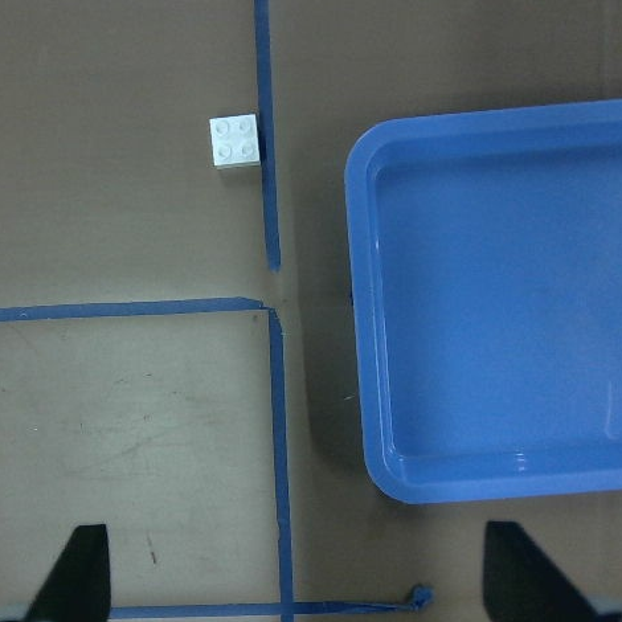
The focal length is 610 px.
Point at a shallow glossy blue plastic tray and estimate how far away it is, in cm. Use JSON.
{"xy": [511, 230], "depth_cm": 43.9}
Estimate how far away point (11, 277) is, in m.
0.46
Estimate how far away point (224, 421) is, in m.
0.46
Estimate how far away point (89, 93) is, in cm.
44.4
